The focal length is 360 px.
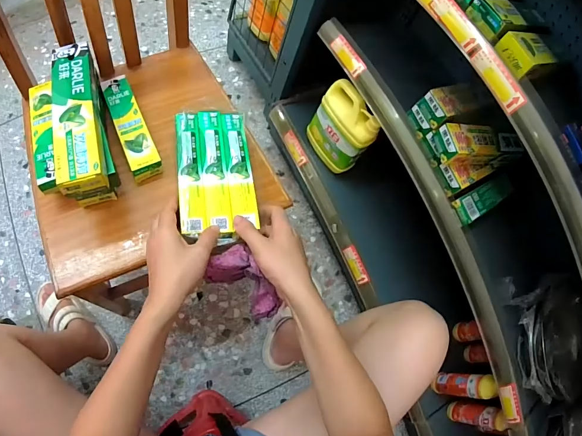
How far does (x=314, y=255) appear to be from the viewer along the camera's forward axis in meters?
0.991

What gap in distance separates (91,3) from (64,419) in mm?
608

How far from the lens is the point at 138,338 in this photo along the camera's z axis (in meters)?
0.340

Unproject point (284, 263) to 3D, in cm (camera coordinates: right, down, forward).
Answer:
(-0.8, 5.2, 41.9)

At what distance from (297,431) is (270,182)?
0.383 metres

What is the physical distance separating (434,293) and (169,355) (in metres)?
0.694

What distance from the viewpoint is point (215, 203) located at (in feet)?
1.527

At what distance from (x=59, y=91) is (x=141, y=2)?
107.2cm

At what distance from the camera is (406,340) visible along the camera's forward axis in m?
0.460

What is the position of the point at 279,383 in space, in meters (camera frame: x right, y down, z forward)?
(-0.016, 0.410, 0.841)

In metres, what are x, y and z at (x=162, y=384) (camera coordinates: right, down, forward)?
(-0.296, 0.406, 0.775)

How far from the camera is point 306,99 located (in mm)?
962

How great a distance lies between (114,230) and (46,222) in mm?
105

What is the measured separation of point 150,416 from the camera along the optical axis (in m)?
0.733

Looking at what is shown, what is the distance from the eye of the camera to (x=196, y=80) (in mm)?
607

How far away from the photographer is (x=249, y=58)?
101.8cm

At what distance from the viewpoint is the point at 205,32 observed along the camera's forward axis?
1.166 m
